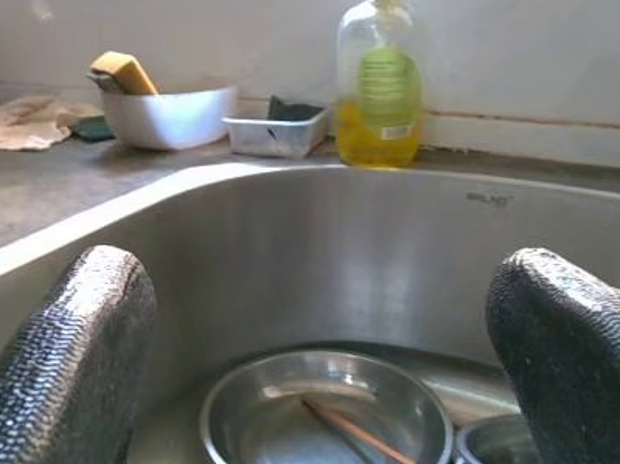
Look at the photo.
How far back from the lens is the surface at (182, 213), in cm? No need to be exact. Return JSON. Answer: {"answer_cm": 47}
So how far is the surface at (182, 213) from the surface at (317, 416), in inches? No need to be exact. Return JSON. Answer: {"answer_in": 8}
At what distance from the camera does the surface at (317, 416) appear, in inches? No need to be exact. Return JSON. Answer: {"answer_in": 20}
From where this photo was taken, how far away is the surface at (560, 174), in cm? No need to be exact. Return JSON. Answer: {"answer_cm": 49}
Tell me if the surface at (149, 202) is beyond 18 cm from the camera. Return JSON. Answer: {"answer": true}
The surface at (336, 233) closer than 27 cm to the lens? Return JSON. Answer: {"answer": false}
